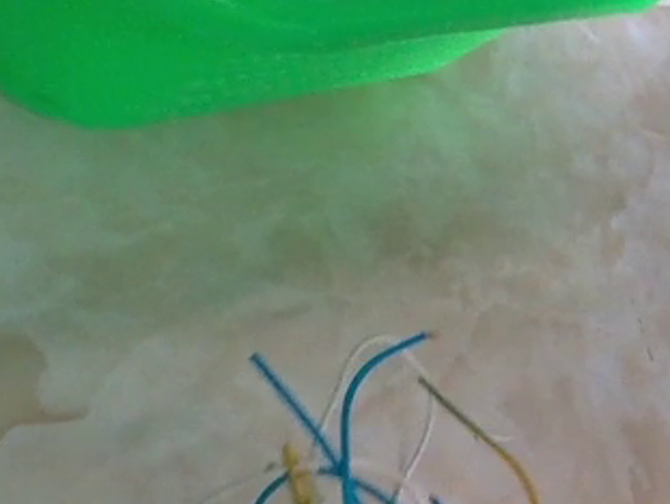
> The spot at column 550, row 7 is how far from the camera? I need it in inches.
9.2 in
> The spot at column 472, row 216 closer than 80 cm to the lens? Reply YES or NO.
YES
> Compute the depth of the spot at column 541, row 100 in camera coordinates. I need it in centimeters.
39.4 cm
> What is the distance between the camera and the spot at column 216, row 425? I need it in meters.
0.228 m
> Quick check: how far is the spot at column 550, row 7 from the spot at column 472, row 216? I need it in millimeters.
108 mm
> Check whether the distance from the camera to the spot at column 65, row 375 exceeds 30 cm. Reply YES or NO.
NO
